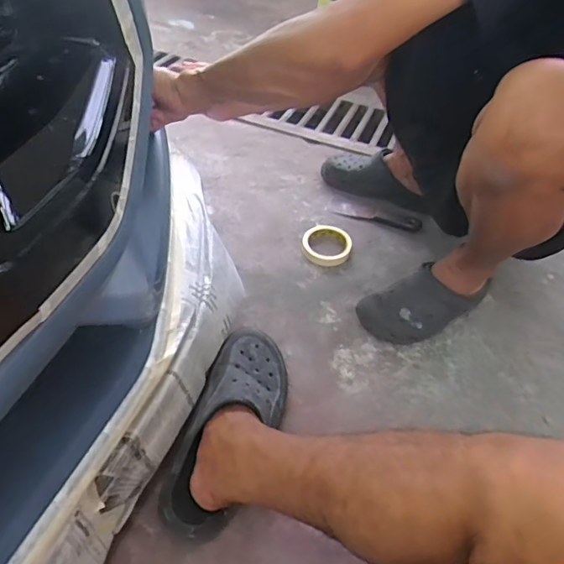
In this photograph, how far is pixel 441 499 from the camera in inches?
16.02

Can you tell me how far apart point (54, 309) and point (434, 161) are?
2.277ft

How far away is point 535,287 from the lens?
0.958 metres

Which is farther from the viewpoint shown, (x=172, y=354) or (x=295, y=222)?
(x=295, y=222)

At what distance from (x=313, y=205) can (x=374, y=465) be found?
0.684 metres

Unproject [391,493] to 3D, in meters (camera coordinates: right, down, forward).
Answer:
(0.096, 0.185, 0.433)

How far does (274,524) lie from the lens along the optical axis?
623 millimetres

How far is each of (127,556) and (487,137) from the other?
629mm

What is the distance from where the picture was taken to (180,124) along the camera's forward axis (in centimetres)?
124.0

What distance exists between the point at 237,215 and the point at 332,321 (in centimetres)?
31.4

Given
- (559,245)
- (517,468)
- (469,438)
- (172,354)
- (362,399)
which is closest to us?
(517,468)

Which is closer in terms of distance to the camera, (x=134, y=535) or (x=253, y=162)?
(x=134, y=535)

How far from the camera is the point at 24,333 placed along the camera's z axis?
319 mm

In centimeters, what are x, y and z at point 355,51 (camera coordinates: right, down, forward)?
(7.6, -23.9, 51.2)

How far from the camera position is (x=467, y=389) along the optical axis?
31.14 inches

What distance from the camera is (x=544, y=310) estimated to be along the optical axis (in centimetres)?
93.0

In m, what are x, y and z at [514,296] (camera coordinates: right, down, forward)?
(0.438, 0.028, 0.932)

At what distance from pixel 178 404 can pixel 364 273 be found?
18.10 inches

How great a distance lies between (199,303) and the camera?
63.7 cm

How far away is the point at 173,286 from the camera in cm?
61.9

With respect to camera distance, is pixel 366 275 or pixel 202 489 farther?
pixel 366 275

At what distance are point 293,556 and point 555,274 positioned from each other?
2.447 ft

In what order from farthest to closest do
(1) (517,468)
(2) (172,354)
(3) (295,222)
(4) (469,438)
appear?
1. (3) (295,222)
2. (2) (172,354)
3. (4) (469,438)
4. (1) (517,468)
